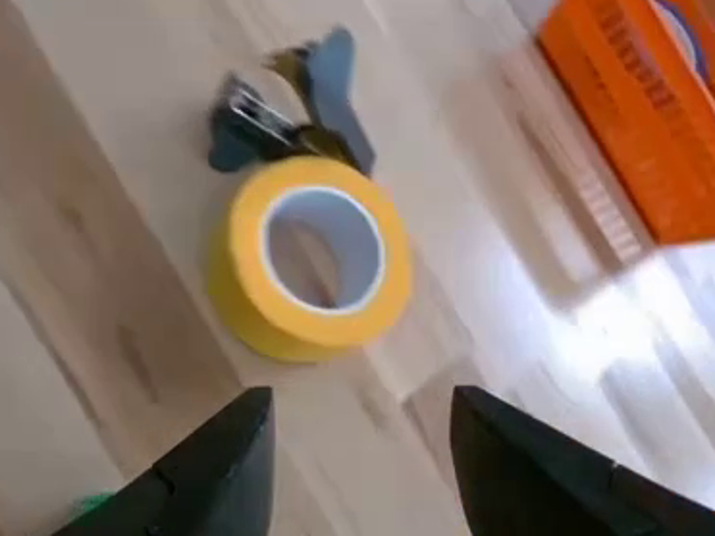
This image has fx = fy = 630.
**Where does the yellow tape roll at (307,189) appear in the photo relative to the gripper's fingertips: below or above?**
above

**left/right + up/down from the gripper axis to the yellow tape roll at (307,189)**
13 millimetres left; 21 millimetres up

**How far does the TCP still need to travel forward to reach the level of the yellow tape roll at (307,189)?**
~96 millimetres

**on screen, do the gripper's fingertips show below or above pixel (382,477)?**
above

